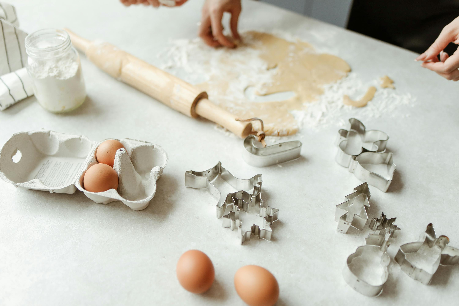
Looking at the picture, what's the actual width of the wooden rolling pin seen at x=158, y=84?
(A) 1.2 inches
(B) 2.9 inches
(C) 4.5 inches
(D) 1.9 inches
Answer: D
